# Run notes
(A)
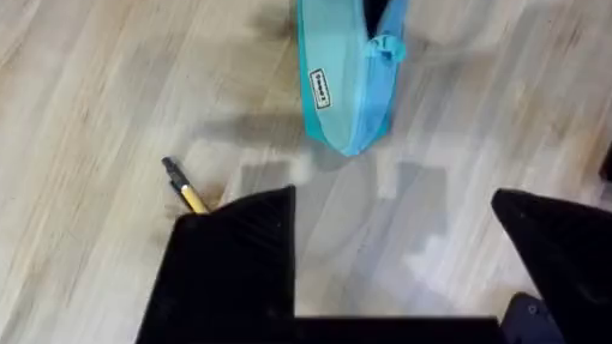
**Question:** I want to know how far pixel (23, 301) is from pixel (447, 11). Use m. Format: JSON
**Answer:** {"result_m": 0.482}

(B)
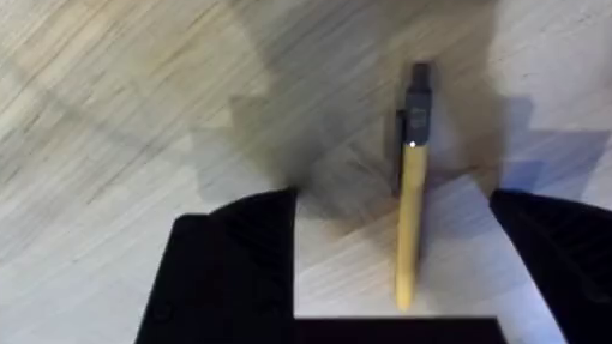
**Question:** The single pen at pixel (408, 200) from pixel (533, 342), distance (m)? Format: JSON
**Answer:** {"result_m": 0.158}

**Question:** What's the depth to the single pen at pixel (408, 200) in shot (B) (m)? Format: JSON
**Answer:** {"result_m": 0.200}

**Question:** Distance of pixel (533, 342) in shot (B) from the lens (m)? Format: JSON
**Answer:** {"result_m": 0.281}

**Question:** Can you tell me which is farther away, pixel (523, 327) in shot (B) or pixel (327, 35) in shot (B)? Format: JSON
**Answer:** {"result": "pixel (523, 327) in shot (B)"}

